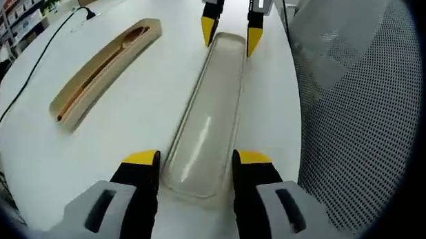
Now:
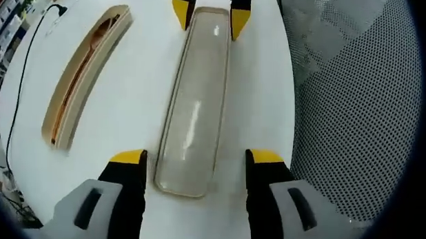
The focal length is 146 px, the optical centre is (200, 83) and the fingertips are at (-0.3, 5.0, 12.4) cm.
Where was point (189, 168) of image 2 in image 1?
[197, 172]
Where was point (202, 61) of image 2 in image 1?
[219, 74]
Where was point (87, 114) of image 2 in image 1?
[102, 104]
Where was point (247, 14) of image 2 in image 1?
[260, 32]
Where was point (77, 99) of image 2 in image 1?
[94, 89]
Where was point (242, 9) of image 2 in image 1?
[256, 27]
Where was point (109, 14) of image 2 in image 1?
[141, 23]
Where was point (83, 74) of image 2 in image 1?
[107, 68]
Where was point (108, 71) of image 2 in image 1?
[132, 71]
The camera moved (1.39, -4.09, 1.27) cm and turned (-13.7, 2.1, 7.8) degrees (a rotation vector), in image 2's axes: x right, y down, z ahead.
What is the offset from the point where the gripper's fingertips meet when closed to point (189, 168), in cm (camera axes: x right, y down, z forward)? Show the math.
In image 1: (197, 172)
Lens distortion: too large to triangulate
Estimated depth: about 11.4 cm
Right of the camera: about -1.0 cm
Down from the camera: about 7.6 cm
From the fingertips = (right, down, depth) - fingertips = (-1.0, 7.6, 11.4) - (-0.3, 5.0, 12.4) = (-0.7, 2.6, -1.0) cm
Would the fingertips close on that exact spot? no
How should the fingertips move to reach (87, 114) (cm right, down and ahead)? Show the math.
In image 1: (102, 104)
Lens distortion: too large to triangulate
Estimated depth: about 13.4 cm
Right of the camera: about -13.8 cm
Down from the camera: about 3.8 cm
From the fingertips = (right, down, depth) - fingertips = (-13.8, 3.8, 13.4) - (-0.3, 5.0, 12.4) = (-13.5, -1.2, 1.0) cm
Would the fingertips close on that exact spot? no
